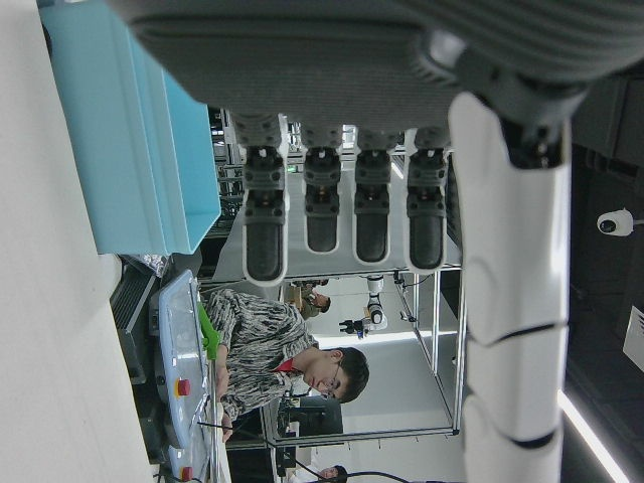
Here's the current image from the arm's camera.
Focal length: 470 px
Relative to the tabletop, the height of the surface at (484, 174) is 30.3 centimetres.
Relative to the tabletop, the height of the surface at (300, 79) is 27.3 centimetres.
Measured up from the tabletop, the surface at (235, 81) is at 26.1 centimetres.
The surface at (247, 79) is 26.4 centimetres above the tabletop.
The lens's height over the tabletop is 27.1 centimetres.
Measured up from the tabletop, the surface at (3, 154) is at 0.0 centimetres.
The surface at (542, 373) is 31.6 centimetres above the tabletop.
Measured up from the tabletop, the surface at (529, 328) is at 31.1 centimetres.
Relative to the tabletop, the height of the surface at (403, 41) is 29.0 centimetres.
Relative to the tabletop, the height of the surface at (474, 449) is 30.7 centimetres.
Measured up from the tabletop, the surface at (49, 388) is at 0.0 centimetres.
